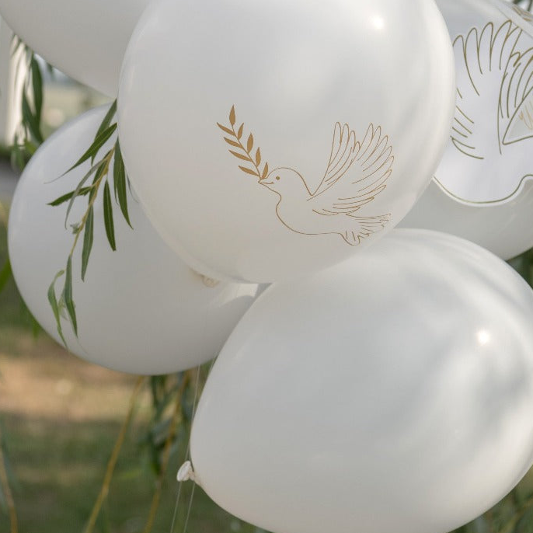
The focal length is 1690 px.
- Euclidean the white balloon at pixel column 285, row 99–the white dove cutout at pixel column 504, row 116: 0.33 metres.
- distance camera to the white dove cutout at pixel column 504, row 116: 1.45 metres.
